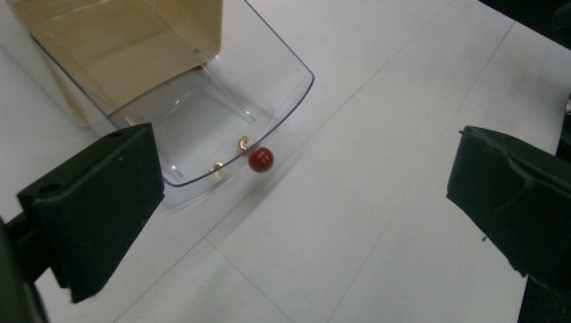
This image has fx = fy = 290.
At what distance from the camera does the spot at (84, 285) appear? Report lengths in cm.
6.1 centimetres
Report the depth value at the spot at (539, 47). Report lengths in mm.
429 millimetres
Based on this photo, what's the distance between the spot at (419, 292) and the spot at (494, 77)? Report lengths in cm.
30.6 centimetres
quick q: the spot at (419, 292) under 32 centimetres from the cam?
yes
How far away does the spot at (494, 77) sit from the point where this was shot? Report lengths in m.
0.362 metres
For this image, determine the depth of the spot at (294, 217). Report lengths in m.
0.208 metres
